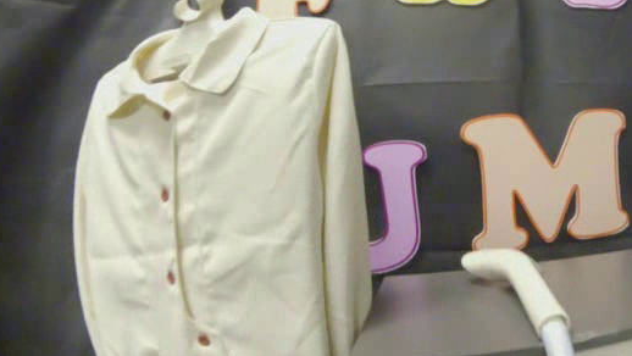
Prompt: In terms of distance to the camera, which is greater: the point at (284, 299) or the point at (516, 246)? Answer in JSON.
Response: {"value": "point at (516, 246)"}

Prompt: camera to the cream button-up shirt at (222, 224) distance pls
Report lengths in cm. Answer in JSON.
Response: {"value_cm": 41.4}

Prompt: Checking: how far is the point at (341, 15) from my camera right now in cm? Answer in JSON.
Response: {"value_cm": 80.9}

Prompt: What's the distance between the cream button-up shirt at (222, 224) and the point at (205, 332) in cm? Answer in JSON.
Response: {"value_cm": 13.3}

Prompt: camera to the point at (205, 332) distance pls
Report lengths in cm. Answer in JSON.
Response: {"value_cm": 40.3}

Prompt: Depth order question: does the point at (194, 32) come after the point at (275, 338) going away from the camera? Answer in JSON.
Response: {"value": true}

Prompt: Give the depth of the point at (245, 296) relative to the camera. Report lengths in cm. Answer in JSON.
Response: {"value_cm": 39.3}

Prompt: What's the 3D distance the point at (341, 15) to the point at (245, 296) in cm? Answer in JSON.
Response: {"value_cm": 68.0}

